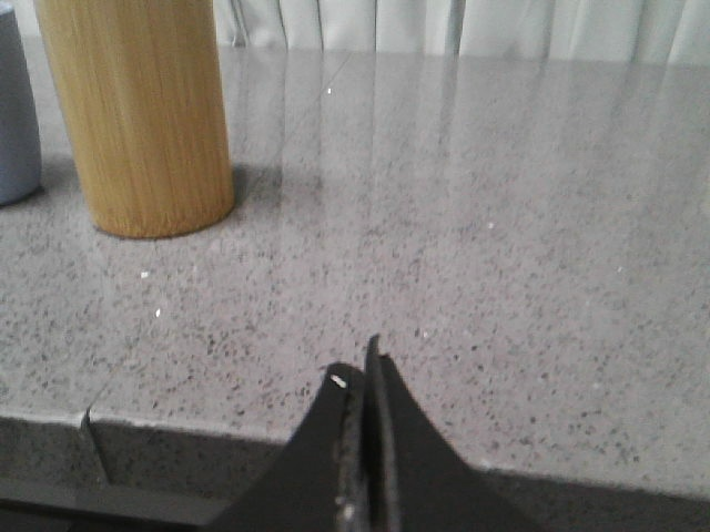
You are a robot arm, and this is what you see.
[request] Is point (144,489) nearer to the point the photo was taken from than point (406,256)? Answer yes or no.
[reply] yes
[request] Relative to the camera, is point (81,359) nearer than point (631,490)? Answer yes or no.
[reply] no
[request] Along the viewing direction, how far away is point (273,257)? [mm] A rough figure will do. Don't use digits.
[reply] two hundred seventy-eight millimetres
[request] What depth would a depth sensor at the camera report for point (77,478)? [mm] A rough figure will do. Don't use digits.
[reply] one hundred ninety-nine millimetres
